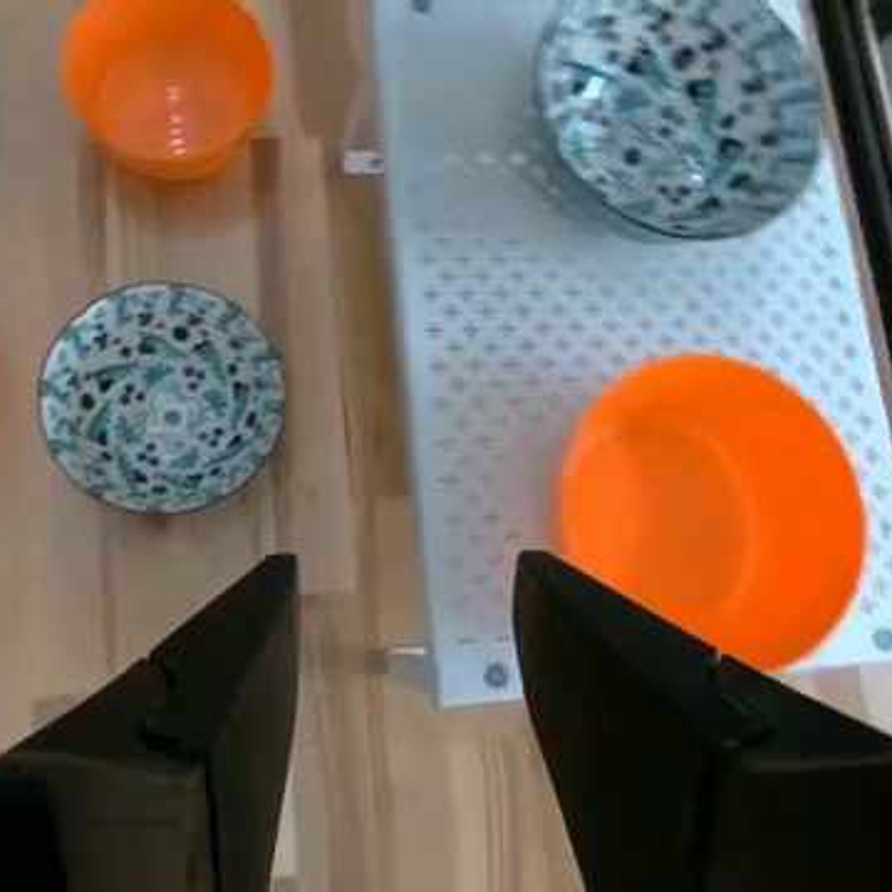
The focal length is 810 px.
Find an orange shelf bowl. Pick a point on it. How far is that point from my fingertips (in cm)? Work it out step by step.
Where the fingertips would meet: at (416, 585), depth ≈ 10.9 cm
Orange shelf bowl: at (709, 506), depth ≈ 33.1 cm
Forward = object depth - fingertip depth = 33.1 - 10.9 = 22.2 cm
Right of the fingertips ≈ 14.2 cm
Down from the fingertips ≈ 0.6 cm
Straight-line distance = √(forward² + right² + down²) = √(22.2² + 14.2² + 0.6²) = 26.4 cm
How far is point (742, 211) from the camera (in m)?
0.322
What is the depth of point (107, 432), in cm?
43.7
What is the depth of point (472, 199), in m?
0.353
